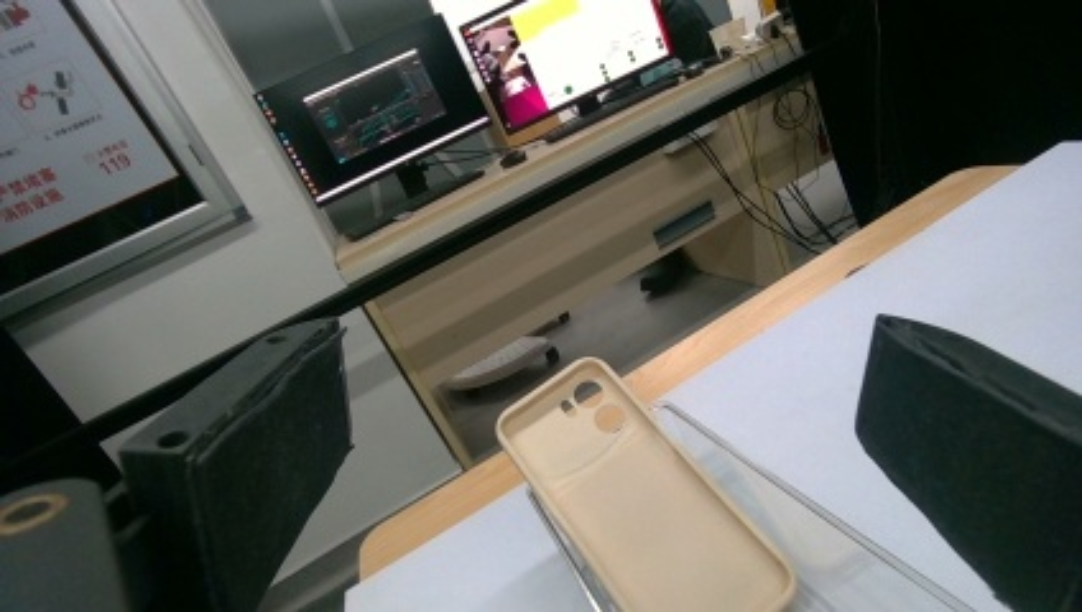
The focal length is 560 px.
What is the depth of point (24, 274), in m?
1.142
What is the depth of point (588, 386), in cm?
34.9
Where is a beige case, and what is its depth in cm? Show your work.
Position in the image: (677, 554)
Edges: (587, 561), (693, 464)
Size in the image = √((693 - 587)² + (561 - 464)²) = 144 px
Real size ≈ 7.8 cm
Distance from the camera = focal length · real size / size in the image = 560 · 7.8 / 144 = 30.3 cm
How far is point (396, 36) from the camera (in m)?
1.645
